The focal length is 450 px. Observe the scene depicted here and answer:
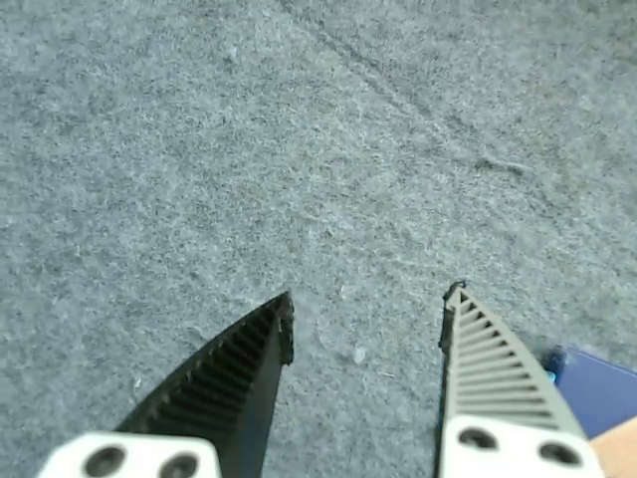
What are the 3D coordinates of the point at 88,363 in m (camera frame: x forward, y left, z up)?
(0.168, 0.085, -0.046)

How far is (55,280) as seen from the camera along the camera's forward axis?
0.171 metres

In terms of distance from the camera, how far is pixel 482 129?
188 millimetres

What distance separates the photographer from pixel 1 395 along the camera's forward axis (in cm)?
16.5

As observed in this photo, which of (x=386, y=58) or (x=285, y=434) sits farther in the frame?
(x=386, y=58)

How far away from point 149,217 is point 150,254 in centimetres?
1.4

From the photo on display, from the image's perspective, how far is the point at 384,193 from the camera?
0.183 m

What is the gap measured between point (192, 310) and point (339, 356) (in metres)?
0.059

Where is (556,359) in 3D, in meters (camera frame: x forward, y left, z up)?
(0.174, -0.092, -0.046)

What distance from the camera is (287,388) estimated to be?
17.1 cm

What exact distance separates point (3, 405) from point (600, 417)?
0.725 ft

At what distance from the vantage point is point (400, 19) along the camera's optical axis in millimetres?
191

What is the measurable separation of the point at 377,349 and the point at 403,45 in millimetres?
126

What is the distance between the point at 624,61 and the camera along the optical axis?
195mm

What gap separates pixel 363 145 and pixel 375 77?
3.0 cm

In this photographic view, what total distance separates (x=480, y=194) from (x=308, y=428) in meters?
0.115

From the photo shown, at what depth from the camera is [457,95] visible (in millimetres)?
189

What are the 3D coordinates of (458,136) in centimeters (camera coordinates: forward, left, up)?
(18.7, -5.9, 4.2)

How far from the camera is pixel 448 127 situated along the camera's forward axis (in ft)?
0.614
